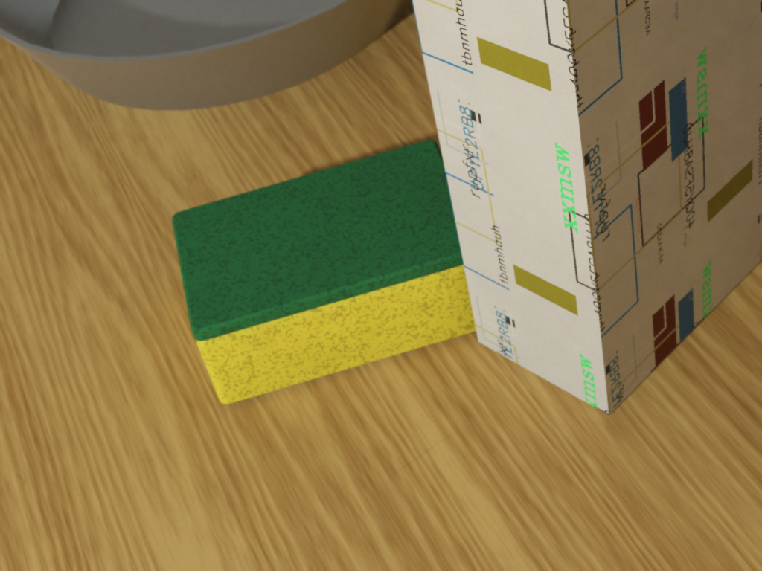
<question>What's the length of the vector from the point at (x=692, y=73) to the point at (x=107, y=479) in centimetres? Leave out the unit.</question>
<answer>24</answer>
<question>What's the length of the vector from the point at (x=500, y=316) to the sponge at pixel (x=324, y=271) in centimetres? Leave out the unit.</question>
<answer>6</answer>
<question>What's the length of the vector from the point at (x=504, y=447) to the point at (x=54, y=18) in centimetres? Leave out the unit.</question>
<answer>37</answer>
